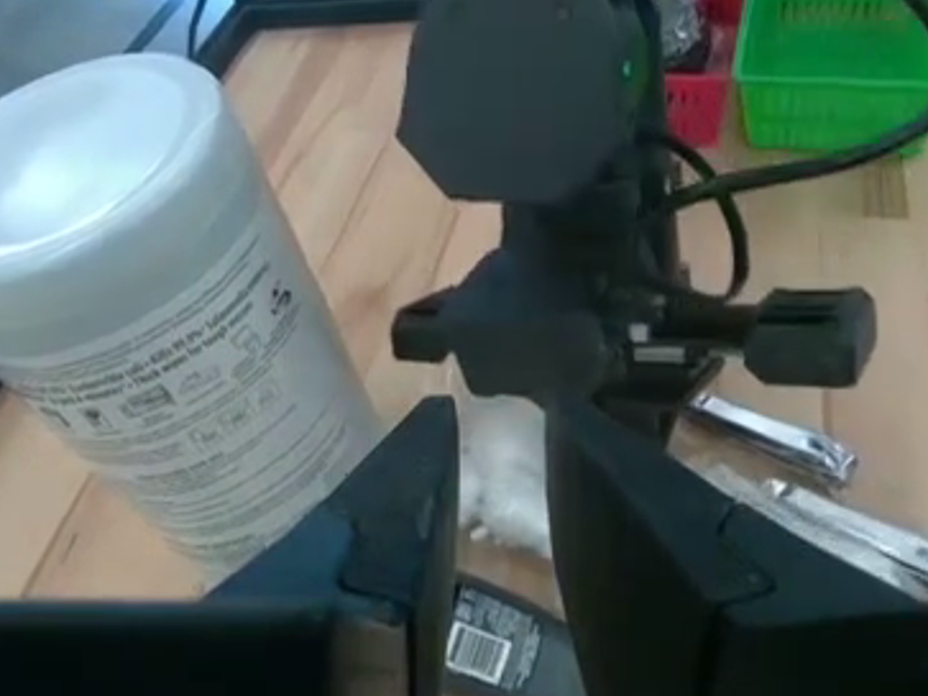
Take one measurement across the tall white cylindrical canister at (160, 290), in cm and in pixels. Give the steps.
Physical span ≈ 9.7 cm
Edges: (38, 412), (268, 183)
Span in the image = sqrt((268 - 38)^2 + (412 - 183)^2) = 325 px
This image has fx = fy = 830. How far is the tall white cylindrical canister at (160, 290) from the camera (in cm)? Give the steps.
Depth = focal length * physical span / span in the image = 830 * 9.7 / 325 = 24.8 cm
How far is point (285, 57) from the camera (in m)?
0.689
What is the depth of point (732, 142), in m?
0.496
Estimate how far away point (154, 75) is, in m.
0.256
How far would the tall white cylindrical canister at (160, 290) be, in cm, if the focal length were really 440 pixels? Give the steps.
Depth = focal length * physical span / span in the image = 440 * 9.7 / 325 = 13.1 cm
